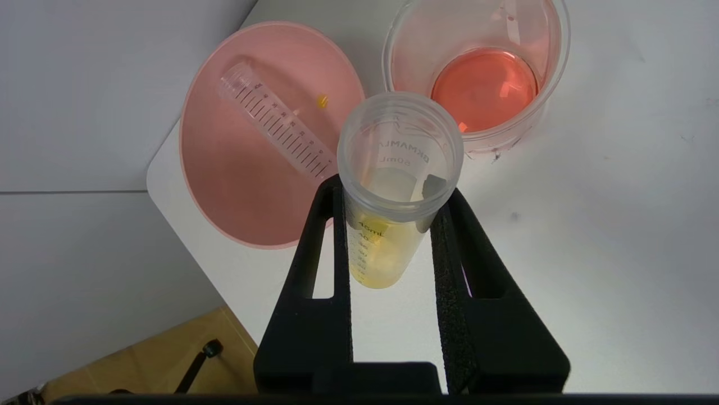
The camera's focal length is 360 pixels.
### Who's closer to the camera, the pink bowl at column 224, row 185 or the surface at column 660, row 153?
I'd say the surface at column 660, row 153.

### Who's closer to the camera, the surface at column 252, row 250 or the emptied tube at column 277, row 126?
I'd say the emptied tube at column 277, row 126.

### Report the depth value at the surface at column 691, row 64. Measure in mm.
That's 213 mm.

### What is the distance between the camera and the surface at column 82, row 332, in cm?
Its depth is about 54.1 cm.

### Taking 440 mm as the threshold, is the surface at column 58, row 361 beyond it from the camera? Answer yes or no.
Yes.

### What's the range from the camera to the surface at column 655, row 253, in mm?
Its depth is about 223 mm.

